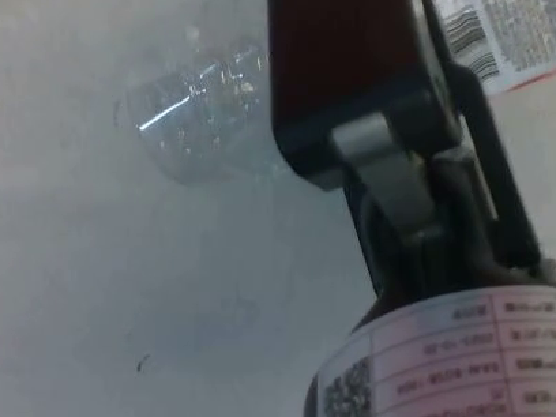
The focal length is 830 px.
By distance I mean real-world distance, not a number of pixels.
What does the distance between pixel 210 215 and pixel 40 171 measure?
0.078 meters

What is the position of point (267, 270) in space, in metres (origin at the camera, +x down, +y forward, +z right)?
(0.031, 0.418, -0.005)

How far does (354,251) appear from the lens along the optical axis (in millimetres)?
407

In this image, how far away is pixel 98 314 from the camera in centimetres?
44.4

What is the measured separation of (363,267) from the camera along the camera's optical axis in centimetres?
41.5

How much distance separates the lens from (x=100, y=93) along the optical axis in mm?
346

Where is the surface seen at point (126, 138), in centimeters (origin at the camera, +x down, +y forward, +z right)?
(-3.0, 36.2, -6.5)

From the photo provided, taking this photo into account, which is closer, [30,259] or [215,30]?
[215,30]

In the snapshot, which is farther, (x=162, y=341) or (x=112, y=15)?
(x=162, y=341)

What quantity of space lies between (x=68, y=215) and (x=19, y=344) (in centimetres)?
10.5

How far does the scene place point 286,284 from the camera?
0.424m

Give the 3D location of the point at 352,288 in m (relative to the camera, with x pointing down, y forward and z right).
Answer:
(0.041, 0.425, 0.038)

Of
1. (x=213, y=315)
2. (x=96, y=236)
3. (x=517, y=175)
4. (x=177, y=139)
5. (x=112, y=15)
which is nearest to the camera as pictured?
(x=177, y=139)

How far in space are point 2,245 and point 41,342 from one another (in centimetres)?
7.5

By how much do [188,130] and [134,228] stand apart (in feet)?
0.403

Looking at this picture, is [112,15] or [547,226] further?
[547,226]

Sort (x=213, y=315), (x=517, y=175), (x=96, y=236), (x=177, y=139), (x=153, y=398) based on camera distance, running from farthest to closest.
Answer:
1. (x=153, y=398)
2. (x=213, y=315)
3. (x=96, y=236)
4. (x=517, y=175)
5. (x=177, y=139)

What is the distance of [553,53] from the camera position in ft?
0.835

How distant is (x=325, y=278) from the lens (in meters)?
0.421

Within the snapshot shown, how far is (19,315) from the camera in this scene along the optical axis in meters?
0.446

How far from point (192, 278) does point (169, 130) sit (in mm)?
148

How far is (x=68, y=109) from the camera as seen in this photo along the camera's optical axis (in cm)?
35.3
